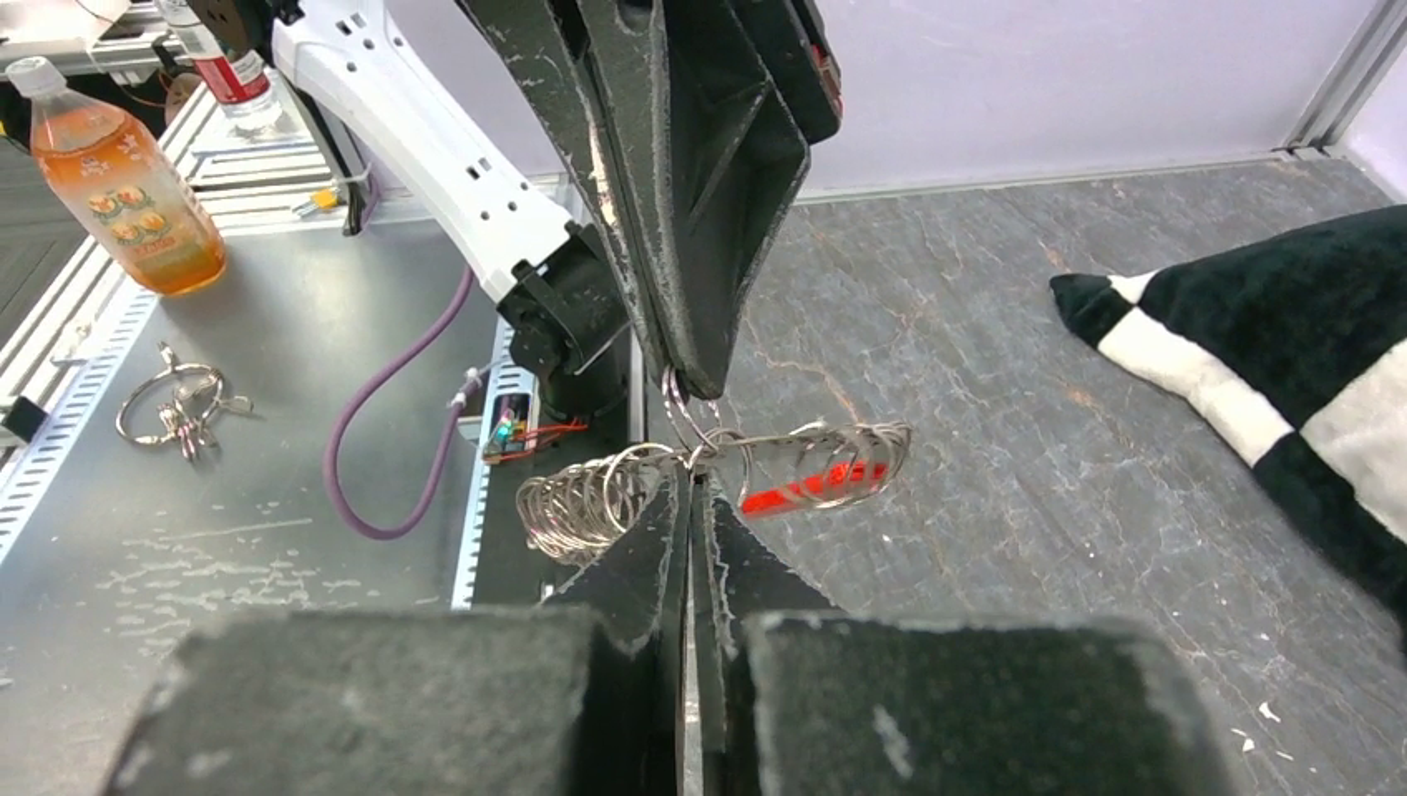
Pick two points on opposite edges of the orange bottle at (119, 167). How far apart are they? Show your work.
Physical size: about 8.8 cm
Opposite edges: (69, 209), (155, 138)
Size in the image = sqrt((155 - 69)^2 + (209 - 138)^2) = 112 px
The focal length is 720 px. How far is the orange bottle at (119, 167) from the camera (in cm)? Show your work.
Distance = focal length * physical size / size in the image = 720 * 8.8 / 112 = 56.6 cm
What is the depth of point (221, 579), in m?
0.49
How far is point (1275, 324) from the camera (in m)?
0.46
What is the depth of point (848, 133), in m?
0.75
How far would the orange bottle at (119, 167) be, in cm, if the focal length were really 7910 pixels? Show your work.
Distance = focal length * physical size / size in the image = 7910 * 8.8 / 112 = 621.5 cm
